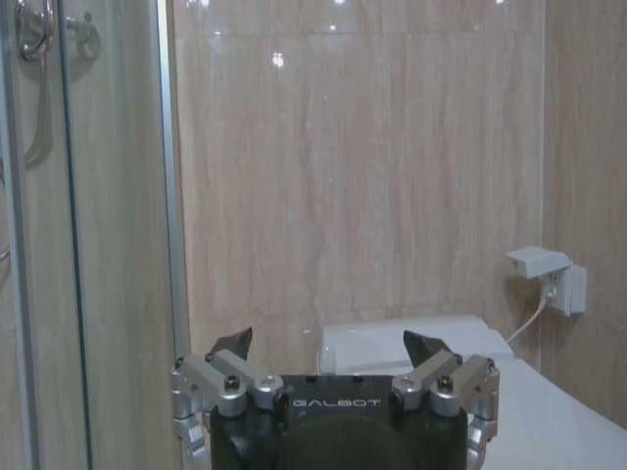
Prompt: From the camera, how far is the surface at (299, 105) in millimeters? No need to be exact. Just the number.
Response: 892

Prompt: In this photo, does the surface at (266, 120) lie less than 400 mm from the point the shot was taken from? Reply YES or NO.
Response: NO

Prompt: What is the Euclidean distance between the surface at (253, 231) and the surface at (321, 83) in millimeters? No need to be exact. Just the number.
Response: 365

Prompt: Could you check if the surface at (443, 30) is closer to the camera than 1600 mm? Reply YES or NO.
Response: YES

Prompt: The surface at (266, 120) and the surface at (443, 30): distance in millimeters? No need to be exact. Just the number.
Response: 535

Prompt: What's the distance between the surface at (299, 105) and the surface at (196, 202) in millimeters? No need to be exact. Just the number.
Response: 353

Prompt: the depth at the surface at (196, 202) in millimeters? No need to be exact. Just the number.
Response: 897

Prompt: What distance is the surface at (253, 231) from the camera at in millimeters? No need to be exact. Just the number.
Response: 906

